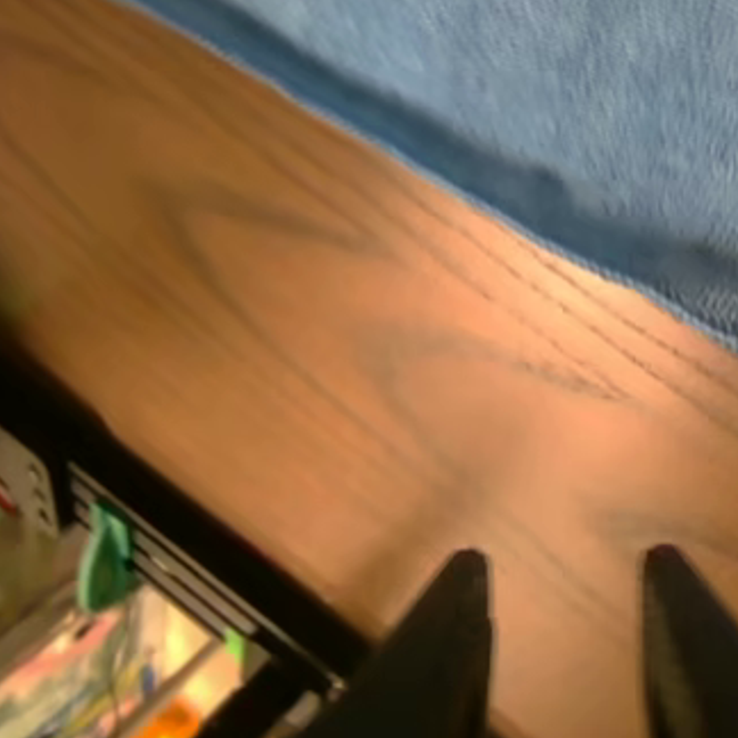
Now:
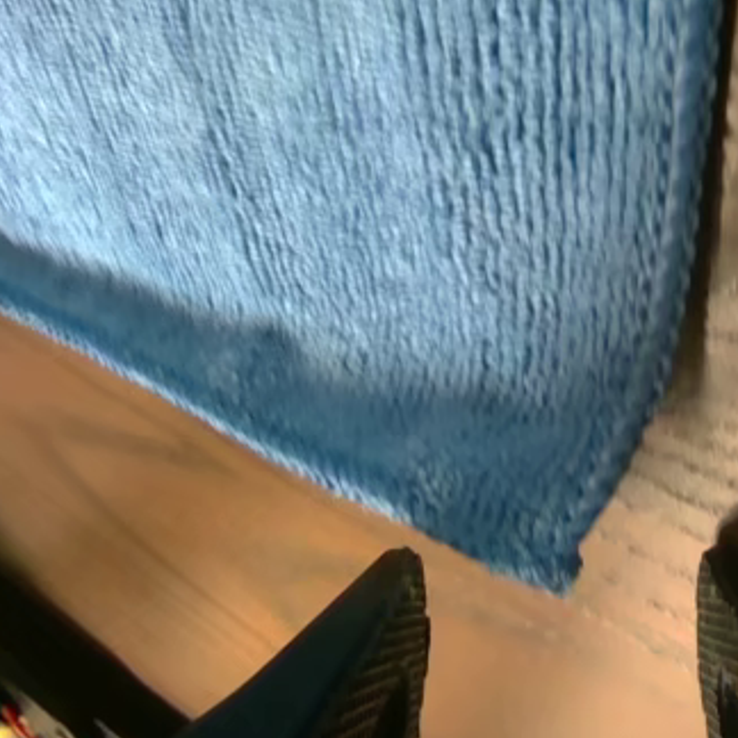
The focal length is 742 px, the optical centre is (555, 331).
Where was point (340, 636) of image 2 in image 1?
on the gripper
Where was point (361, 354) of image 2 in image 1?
[620, 203]
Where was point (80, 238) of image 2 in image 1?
[389, 68]
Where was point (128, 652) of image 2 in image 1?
[125, 411]
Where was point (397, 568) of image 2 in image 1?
on the gripper
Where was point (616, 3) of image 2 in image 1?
out of view
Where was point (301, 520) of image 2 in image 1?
[455, 309]
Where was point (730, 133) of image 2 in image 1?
out of view
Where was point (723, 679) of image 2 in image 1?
on the gripper
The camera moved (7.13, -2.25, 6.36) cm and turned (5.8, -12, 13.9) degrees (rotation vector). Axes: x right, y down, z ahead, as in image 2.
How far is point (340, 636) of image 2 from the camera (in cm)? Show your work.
Same point in image 1: it moves with the camera, so can't triangulate
Depth by eye ≈ 6.9 cm
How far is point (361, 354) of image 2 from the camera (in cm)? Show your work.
Same point in image 1: (620, 203)
Lens distortion: small
With the camera's turn undone = (620, 203) rotated by (-5.8, 12, -13.9) degrees = (754, 244)
Parallax in x = 754 - 361 = 393 px
Pixels from centre = 754 - 555 = 199 px
Depth = (focal length × move right - pixels from centre × move ahead) / parallax = (742 × 7.13 - 199 × 6.36) / 393 = (5290.46 - 1265.64) / 393 = 4024.82 / 393 = 10.2 cm
